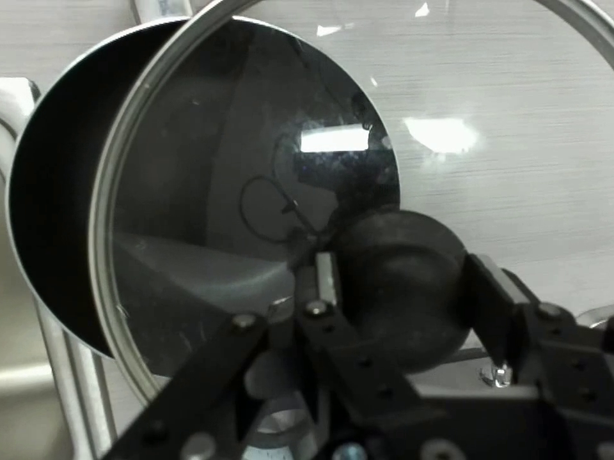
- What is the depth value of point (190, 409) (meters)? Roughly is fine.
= 0.09
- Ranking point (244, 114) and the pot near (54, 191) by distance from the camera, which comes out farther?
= pot near (54, 191)
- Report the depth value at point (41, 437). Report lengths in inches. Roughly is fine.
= 22
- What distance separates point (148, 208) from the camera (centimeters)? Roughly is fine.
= 21
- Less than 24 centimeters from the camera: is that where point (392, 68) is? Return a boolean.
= false
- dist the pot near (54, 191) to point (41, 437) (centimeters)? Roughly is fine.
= 36
